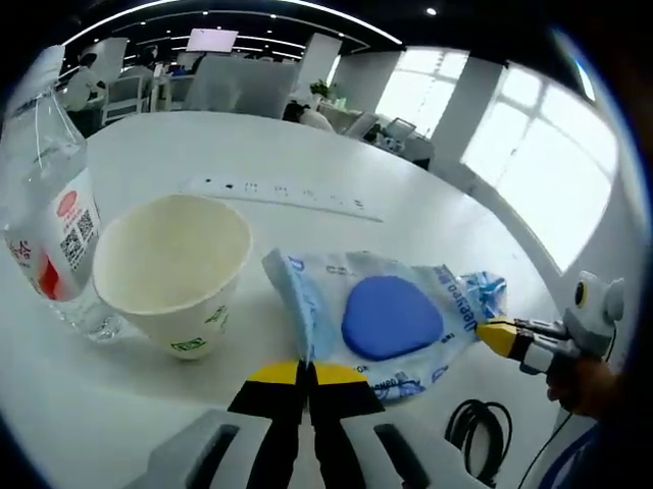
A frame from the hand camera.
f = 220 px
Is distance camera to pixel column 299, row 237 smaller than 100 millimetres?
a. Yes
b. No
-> b
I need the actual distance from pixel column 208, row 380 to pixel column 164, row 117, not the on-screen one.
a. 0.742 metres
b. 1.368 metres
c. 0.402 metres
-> a
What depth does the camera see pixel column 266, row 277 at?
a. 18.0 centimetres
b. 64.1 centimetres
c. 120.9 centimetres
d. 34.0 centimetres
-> a
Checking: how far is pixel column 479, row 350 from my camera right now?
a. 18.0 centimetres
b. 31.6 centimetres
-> a
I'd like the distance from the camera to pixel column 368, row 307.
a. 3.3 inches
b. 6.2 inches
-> b
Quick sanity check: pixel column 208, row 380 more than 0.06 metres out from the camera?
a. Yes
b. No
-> a
